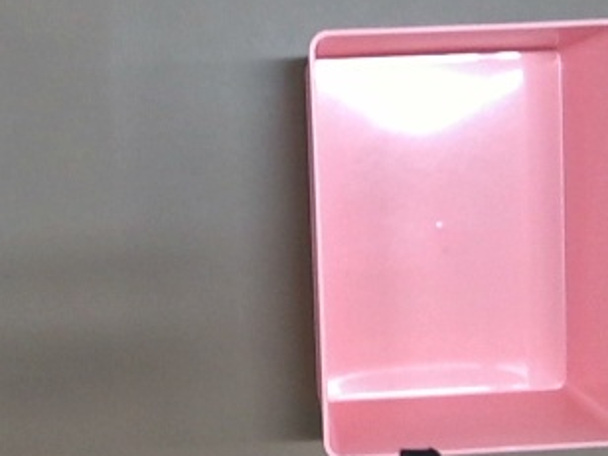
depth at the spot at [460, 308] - 27.3 in
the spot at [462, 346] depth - 27.4 in
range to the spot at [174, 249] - 25.8 in
